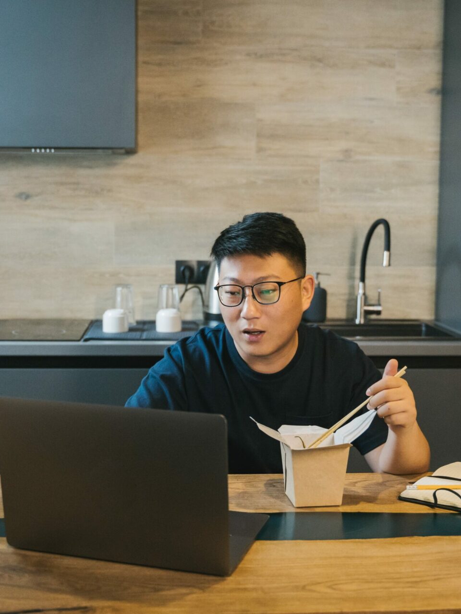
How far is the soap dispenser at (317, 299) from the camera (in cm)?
267.8
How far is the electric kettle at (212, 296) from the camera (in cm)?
264.8
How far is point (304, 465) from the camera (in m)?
1.153
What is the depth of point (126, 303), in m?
2.719
